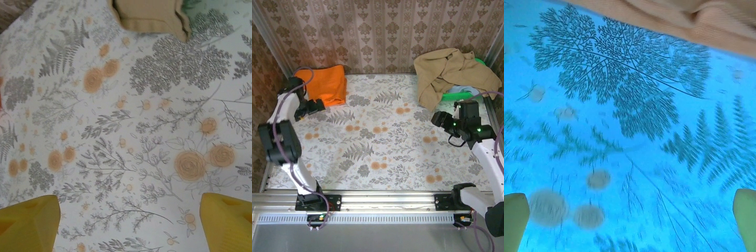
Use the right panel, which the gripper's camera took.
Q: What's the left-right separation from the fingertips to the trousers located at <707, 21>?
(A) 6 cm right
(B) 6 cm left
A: (A) 6 cm right
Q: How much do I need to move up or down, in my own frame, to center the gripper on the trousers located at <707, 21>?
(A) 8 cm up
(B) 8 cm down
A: (A) 8 cm up
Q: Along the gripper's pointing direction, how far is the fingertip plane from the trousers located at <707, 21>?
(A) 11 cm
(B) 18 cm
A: (A) 11 cm
